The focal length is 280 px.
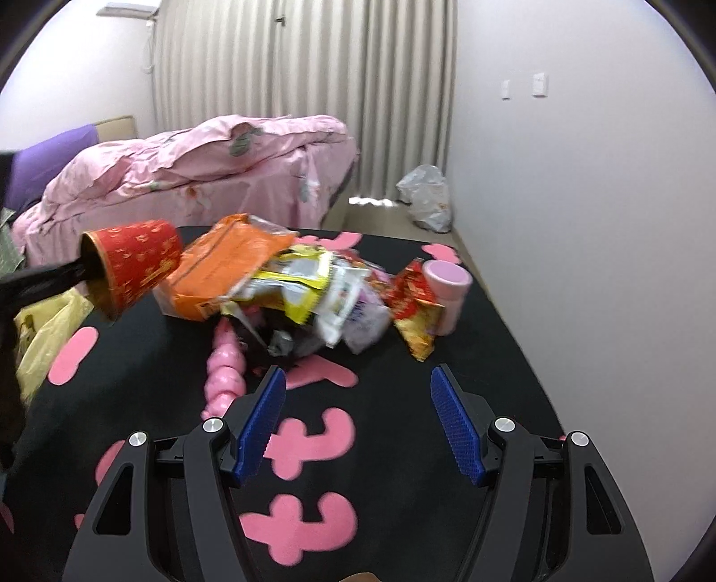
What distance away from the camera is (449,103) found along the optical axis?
1.661 meters

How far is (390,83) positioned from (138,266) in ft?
7.394

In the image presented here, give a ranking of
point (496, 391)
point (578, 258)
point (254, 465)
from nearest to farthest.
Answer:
point (254, 465)
point (496, 391)
point (578, 258)

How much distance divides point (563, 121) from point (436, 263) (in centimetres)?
72.5

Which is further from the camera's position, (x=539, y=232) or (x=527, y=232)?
(x=527, y=232)

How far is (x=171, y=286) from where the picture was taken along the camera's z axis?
0.209m

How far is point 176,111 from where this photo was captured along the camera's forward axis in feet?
5.649

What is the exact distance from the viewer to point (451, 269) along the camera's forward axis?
0.912 ft

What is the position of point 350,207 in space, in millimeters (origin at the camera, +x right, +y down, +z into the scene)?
(-62, -721, 2049)

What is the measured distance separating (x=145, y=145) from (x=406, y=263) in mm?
865

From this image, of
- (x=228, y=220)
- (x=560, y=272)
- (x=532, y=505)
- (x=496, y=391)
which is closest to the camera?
(x=532, y=505)

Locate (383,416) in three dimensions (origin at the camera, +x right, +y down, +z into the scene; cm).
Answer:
(2.0, 9.1, 20.3)

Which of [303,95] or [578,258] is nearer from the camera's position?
[578,258]

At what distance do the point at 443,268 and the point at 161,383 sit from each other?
29.3 centimetres

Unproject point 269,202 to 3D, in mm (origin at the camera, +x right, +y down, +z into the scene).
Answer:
(-177, -198, 511)

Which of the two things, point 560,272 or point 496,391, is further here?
point 560,272

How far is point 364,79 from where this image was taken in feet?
5.341

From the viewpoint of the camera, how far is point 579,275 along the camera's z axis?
1.746 feet

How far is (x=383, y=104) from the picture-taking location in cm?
174.5

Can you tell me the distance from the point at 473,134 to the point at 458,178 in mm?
368

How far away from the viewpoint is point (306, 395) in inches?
8.30

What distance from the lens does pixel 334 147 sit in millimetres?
992

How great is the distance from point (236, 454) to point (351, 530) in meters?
0.121
